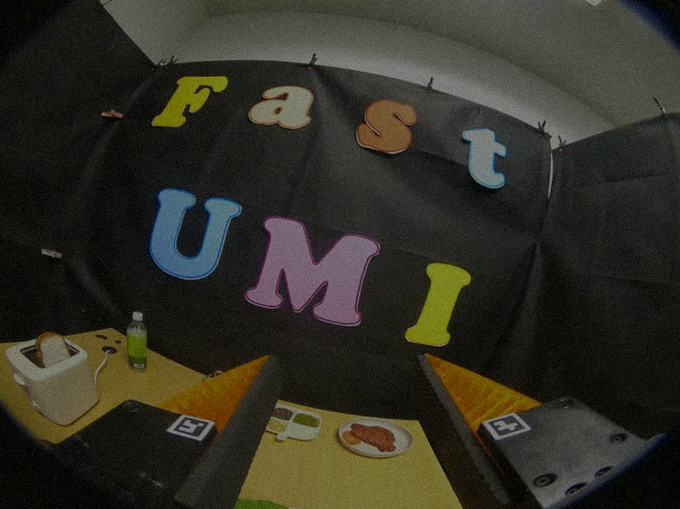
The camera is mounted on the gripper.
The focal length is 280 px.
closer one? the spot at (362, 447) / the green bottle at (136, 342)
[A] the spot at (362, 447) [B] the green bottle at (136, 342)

[A] the spot at (362, 447)

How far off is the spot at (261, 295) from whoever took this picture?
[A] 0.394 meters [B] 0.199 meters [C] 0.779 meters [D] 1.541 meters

[C] 0.779 meters

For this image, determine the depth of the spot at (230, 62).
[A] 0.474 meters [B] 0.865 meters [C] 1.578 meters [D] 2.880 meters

[B] 0.865 meters

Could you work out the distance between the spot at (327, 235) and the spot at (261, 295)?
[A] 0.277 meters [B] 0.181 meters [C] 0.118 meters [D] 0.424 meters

[A] 0.277 meters

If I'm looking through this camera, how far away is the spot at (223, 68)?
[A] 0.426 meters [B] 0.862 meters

[B] 0.862 meters

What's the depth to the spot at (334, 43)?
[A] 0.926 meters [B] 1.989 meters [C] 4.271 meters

[A] 0.926 meters

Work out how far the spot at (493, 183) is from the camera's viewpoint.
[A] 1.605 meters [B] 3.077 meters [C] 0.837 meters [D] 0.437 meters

[C] 0.837 meters

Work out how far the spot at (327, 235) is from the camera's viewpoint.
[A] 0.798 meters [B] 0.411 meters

[A] 0.798 meters

